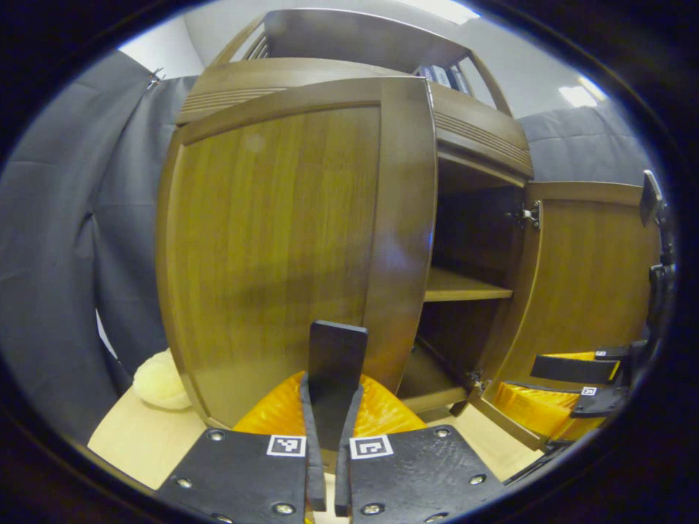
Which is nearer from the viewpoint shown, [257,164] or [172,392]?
[257,164]

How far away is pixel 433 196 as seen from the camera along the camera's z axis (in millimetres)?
119

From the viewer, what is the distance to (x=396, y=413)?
8.2 cm

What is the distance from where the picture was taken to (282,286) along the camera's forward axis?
0.514 ft

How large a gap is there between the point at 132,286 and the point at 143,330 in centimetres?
20.4

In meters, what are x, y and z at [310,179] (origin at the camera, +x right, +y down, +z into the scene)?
(-0.024, -0.061, 0.140)

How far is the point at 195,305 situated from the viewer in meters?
0.202

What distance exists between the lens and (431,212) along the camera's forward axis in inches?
4.77

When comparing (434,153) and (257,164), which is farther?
(257,164)

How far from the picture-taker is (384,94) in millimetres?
118

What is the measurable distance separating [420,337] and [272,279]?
702 mm

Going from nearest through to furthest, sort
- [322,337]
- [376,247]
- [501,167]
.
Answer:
[322,337]
[376,247]
[501,167]

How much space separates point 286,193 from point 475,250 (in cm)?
48.6

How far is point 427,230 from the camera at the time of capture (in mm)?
124

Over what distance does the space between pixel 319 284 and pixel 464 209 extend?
0.523 metres

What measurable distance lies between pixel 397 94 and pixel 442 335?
0.658m

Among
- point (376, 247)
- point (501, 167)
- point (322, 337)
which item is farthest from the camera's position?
point (501, 167)

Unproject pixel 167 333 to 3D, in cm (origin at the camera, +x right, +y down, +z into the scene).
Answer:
(-23.7, 10.9, 22.4)

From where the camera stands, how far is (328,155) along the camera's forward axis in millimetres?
135

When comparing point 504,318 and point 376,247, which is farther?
point 504,318

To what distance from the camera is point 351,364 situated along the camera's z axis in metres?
0.105

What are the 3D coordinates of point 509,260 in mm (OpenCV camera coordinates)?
(314, -3, 377)

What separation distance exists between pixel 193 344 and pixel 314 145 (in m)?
0.274
